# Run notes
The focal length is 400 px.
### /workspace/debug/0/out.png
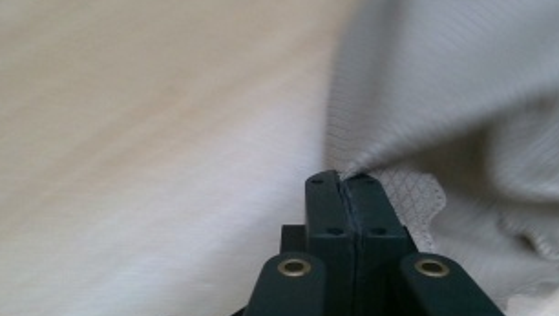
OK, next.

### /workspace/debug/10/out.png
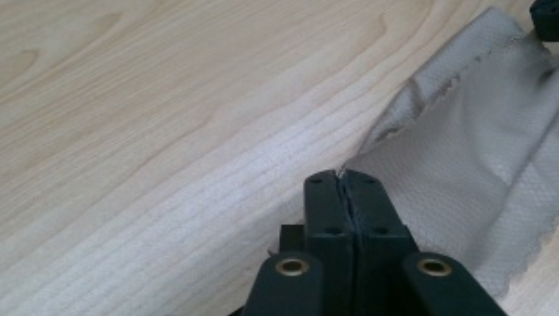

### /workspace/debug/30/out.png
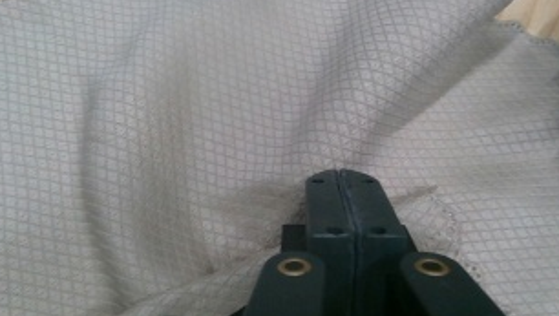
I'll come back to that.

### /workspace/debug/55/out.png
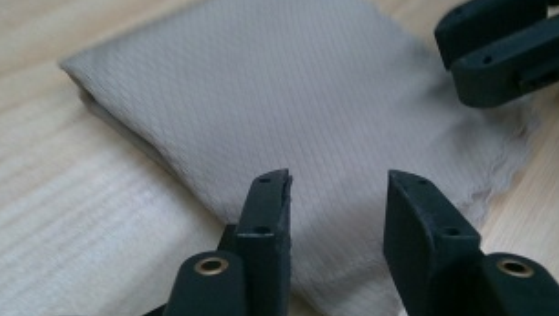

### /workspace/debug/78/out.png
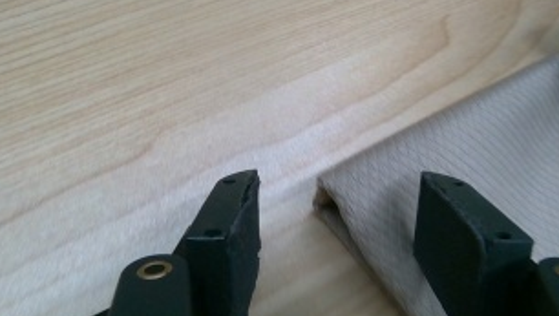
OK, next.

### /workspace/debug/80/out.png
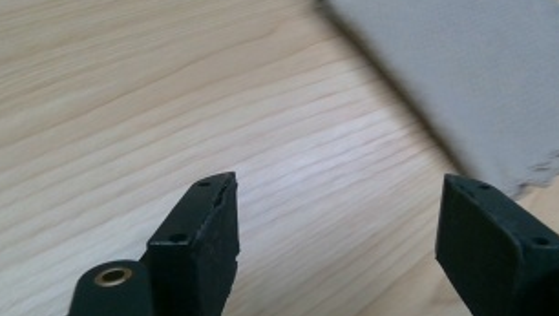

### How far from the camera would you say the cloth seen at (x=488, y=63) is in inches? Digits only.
7.1

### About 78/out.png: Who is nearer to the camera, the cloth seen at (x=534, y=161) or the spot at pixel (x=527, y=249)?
spot at pixel (x=527, y=249)

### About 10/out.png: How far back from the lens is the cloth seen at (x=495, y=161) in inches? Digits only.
7.8

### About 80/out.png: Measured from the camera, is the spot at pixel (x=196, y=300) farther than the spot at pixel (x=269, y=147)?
No

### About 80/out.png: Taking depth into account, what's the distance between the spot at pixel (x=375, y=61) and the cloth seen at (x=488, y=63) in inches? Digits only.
2.1

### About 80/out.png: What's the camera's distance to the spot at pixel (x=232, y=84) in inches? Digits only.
6.4

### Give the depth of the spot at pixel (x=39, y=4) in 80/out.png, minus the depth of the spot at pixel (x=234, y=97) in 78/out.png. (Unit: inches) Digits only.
1.5

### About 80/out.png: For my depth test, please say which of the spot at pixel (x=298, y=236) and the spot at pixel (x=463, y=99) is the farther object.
spot at pixel (x=463, y=99)

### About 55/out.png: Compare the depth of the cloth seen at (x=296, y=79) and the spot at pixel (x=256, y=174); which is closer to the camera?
spot at pixel (x=256, y=174)

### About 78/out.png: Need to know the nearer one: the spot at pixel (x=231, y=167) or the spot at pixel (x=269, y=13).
spot at pixel (x=231, y=167)

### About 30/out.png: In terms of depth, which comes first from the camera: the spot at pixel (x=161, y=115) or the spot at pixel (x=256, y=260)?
spot at pixel (x=256, y=260)

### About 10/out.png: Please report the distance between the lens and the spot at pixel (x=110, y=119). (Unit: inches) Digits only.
8.2

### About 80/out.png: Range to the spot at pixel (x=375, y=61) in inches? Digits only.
6.9

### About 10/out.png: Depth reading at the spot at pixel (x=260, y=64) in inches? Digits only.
9.2

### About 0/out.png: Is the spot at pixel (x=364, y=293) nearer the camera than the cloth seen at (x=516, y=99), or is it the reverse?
spot at pixel (x=364, y=293)

